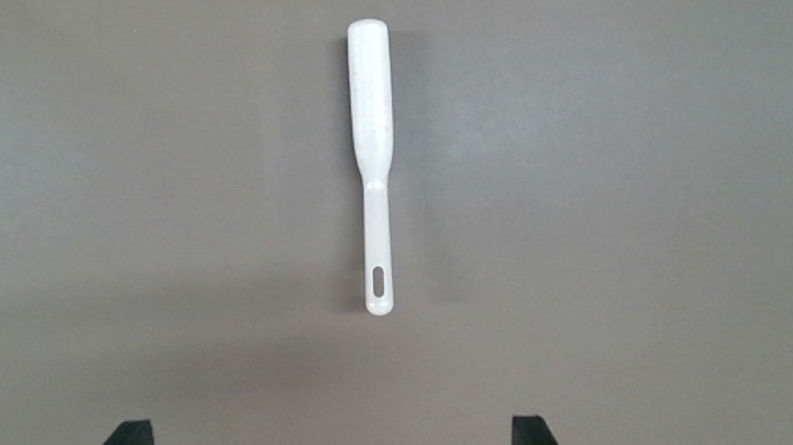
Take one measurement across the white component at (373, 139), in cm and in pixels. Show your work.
True size ≈ 27.2 cm
Edge pixels: (367, 19), (383, 313)
Apparent size = √((383 - 367)² + (313 - 19)²) = 294 px
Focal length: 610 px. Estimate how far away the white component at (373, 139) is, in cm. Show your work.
Distance from the camera = focal length × true size / apparent size = 610 × 27.2 / 294 = 56.4 cm
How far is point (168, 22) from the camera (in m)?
0.619
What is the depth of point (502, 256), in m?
0.625
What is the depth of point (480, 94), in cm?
61.9
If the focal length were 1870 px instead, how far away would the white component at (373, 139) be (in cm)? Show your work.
Distance from the camera = focal length × true size / apparent size = 1870 × 27.2 / 294 = 173.0 cm
